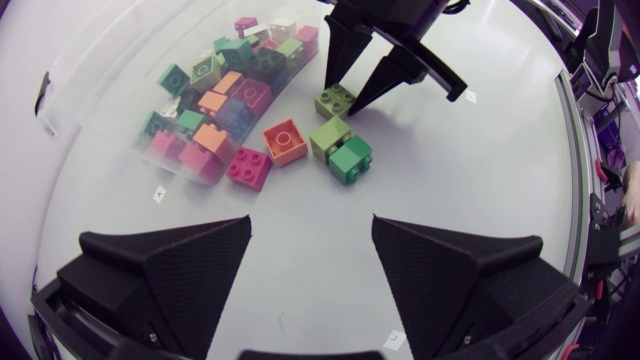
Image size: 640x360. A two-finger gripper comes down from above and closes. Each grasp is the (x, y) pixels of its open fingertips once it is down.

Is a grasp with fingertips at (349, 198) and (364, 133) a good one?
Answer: Yes

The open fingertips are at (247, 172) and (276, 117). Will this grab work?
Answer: No

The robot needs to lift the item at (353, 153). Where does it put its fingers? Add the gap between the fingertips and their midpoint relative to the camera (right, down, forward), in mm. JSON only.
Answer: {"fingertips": [[338, 195], [363, 134]], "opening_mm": 65, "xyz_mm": [37, 0, 201]}

